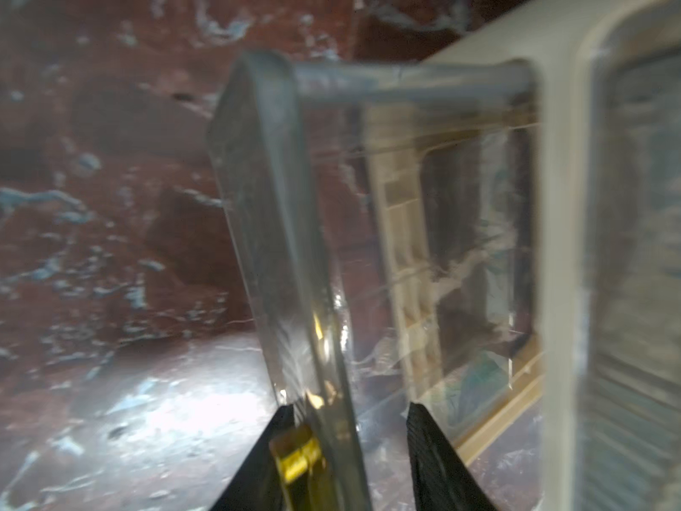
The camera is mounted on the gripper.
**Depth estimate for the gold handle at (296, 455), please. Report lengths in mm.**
Its depth is about 73 mm.

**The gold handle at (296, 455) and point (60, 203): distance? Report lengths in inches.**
I'd say 3.8 in.

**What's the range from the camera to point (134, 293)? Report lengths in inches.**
Point (134, 293) sits about 4.0 in away.

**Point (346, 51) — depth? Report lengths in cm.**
It's 12.3 cm away.

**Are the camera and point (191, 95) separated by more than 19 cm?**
no

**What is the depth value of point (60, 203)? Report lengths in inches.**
Roughly 3.5 in from the viewpoint.

